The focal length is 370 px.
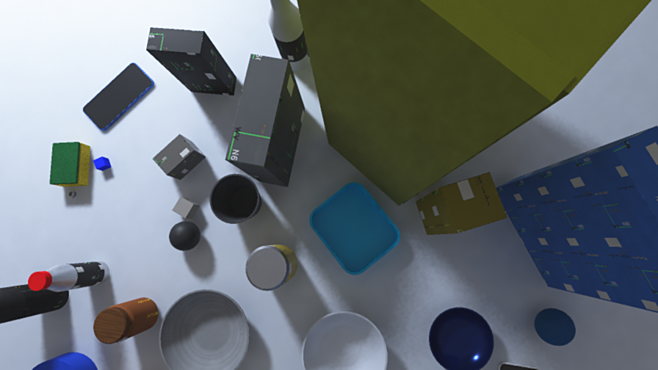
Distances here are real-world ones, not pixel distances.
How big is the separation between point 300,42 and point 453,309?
0.560 meters

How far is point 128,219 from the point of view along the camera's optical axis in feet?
2.449

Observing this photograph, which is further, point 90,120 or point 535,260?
point 90,120

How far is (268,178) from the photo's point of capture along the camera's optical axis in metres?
0.652

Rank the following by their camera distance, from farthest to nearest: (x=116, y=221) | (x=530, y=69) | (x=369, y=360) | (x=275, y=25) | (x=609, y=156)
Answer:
(x=116, y=221) > (x=369, y=360) > (x=275, y=25) > (x=609, y=156) > (x=530, y=69)

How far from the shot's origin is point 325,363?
0.679m

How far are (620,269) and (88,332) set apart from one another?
895mm

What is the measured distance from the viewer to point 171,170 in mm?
696

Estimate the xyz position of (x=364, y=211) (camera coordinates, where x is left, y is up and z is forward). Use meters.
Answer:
(-0.070, -0.051, 0.720)

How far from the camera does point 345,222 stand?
71.9cm

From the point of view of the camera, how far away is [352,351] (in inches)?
26.85

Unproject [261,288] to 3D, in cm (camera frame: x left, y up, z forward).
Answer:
(11.1, -17.1, 60.5)

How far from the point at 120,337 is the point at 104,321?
0.125ft

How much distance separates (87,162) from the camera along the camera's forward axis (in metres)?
0.762

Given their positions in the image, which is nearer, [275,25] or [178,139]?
[275,25]

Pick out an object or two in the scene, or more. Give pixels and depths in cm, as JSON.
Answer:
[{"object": "cube", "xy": [102, 164], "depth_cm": 74.6}, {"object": "sponge", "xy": [70, 164], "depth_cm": 73.2}, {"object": "jar", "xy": [125, 320], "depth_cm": 61.3}, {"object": "bowl", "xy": [204, 332], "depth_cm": 70.1}]

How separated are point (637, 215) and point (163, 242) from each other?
2.465 feet

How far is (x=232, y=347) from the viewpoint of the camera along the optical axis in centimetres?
69.2
